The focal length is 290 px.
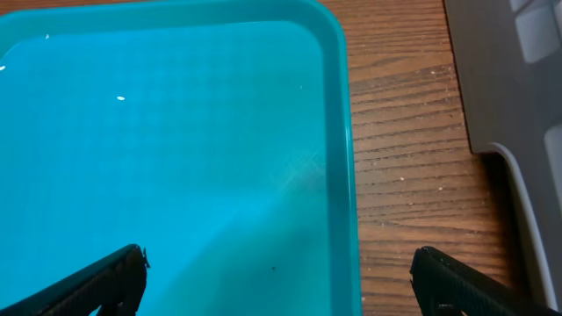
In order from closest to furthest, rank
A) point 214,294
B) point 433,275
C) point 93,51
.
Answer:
point 433,275 → point 214,294 → point 93,51

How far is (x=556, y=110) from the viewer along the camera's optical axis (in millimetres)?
133

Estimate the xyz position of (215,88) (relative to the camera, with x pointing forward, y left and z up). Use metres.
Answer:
(0.218, 0.048, 0.053)

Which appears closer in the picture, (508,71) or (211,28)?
(508,71)

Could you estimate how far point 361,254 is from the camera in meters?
0.19

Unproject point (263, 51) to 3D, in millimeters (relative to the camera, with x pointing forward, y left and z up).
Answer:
(220, 11, 82)

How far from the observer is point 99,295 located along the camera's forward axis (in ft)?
0.23

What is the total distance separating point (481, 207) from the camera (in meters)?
0.19

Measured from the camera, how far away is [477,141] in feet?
0.61

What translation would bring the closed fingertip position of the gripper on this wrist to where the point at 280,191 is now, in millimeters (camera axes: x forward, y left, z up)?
(102, -2, 11)

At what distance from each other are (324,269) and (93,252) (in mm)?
162

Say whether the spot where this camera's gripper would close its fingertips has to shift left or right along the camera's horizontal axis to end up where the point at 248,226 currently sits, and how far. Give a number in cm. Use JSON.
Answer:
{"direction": "left", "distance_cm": 2.0}

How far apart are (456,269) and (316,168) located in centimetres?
12.8

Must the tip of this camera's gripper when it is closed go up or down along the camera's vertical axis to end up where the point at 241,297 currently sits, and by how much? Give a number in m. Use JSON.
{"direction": "down", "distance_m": 0.057}

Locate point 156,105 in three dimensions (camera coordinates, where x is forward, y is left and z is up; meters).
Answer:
(0.220, 0.094, 0.040)

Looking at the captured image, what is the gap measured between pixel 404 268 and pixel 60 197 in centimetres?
25.0

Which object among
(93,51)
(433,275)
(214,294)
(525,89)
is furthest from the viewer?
(93,51)

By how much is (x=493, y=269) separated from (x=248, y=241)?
15.7 centimetres

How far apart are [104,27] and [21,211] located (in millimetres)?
159

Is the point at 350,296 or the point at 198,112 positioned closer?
the point at 350,296

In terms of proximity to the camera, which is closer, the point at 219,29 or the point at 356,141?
the point at 356,141

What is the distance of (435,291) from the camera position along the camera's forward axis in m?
0.08

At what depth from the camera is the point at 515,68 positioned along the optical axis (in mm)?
153

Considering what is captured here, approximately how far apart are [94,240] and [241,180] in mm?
115

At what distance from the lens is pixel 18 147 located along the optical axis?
22.4 cm

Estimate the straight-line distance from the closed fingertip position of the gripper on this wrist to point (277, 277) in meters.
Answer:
0.10

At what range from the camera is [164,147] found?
0.695ft
